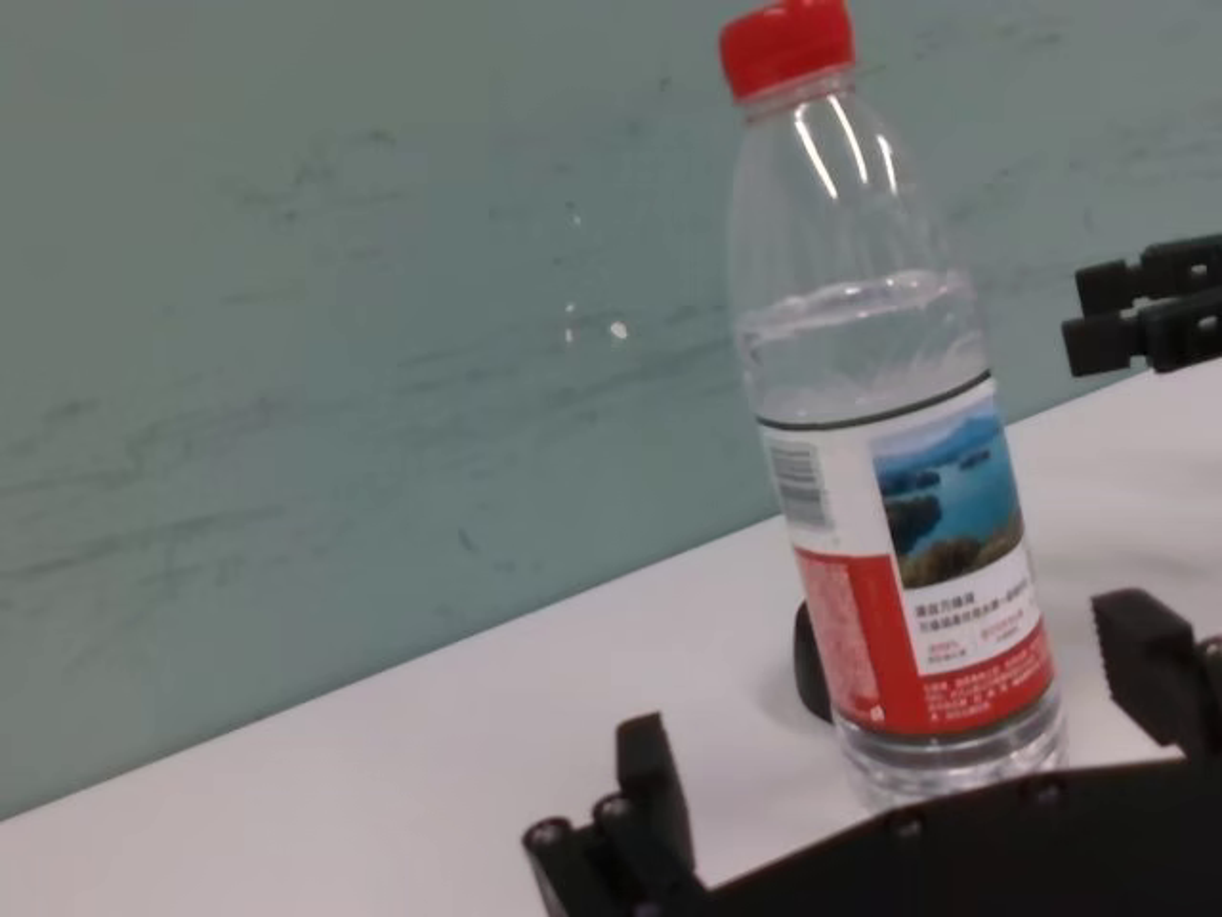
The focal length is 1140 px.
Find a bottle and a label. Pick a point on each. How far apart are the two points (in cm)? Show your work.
Bottle: at (860, 335), depth ~ 27.9 cm
Label: at (898, 501), depth ~ 28.7 cm
Difference in the image plane ~ 4.2 cm
Depth difference = 28.7 - 27.9 = 0.8 cm
Total distance = sqrt(difference in the image plane**2 + depth difference**2) = sqrt(4.2**2 + 0.8**2) = 4.3 cm
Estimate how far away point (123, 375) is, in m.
0.499
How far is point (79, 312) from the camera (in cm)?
48.9
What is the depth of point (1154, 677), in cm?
18.5
